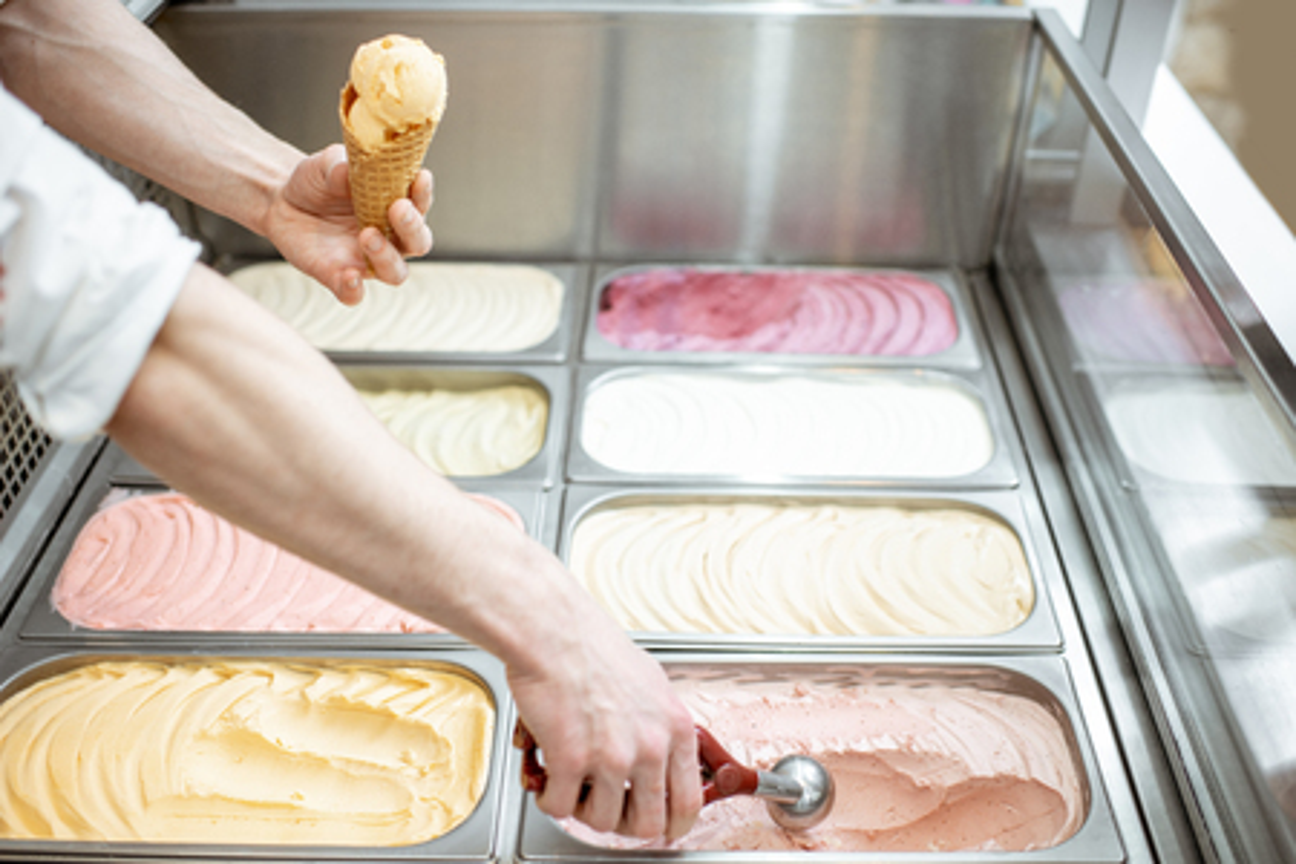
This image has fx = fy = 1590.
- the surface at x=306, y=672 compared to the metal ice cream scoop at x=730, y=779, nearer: The metal ice cream scoop at x=730, y=779.
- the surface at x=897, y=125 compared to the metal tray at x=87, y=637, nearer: The metal tray at x=87, y=637.
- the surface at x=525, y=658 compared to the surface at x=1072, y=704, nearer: The surface at x=525, y=658.
